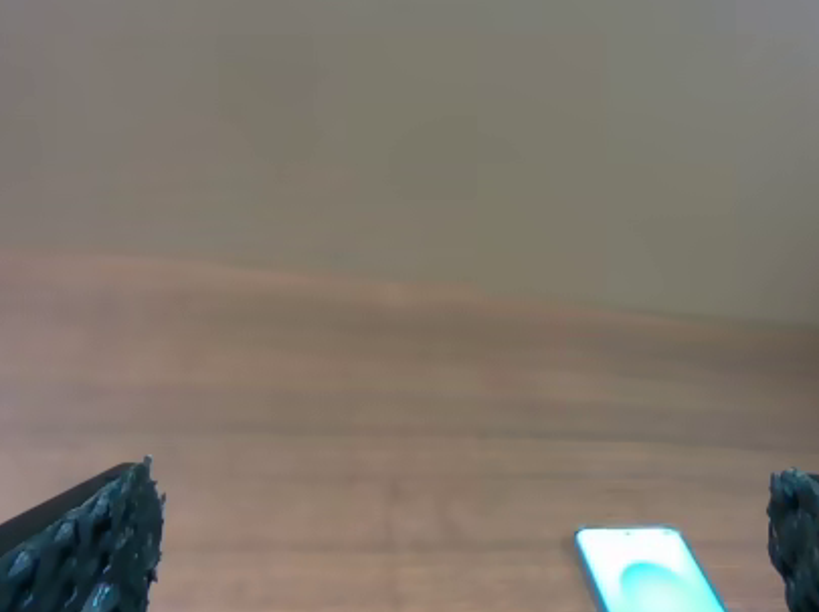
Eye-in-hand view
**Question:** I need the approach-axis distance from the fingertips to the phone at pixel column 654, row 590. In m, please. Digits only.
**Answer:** 0.170

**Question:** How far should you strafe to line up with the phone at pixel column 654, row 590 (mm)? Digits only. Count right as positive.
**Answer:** +96

